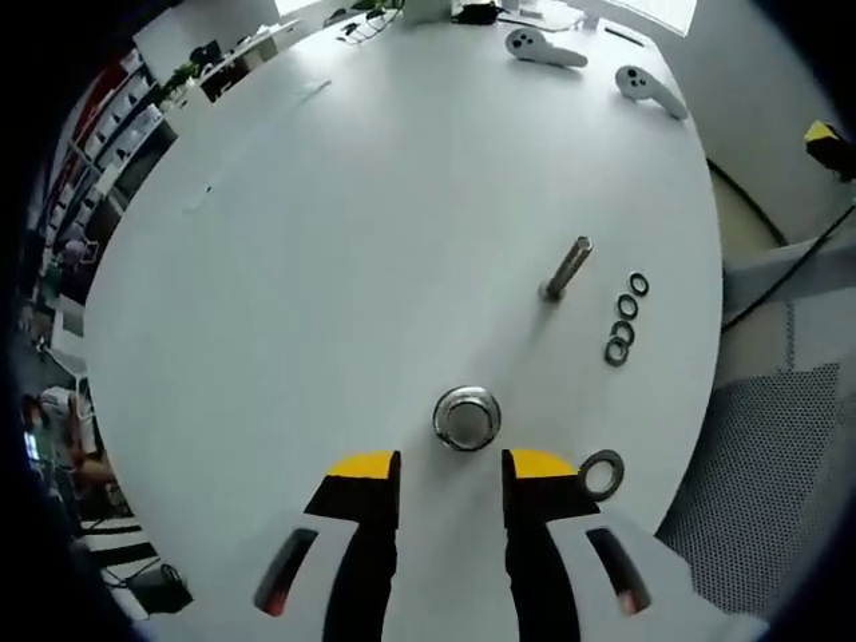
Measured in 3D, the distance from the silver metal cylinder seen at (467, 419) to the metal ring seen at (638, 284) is 15.8 cm.
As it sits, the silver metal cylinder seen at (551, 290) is 6.1 cm tall.
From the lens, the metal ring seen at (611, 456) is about 14.6 cm away.
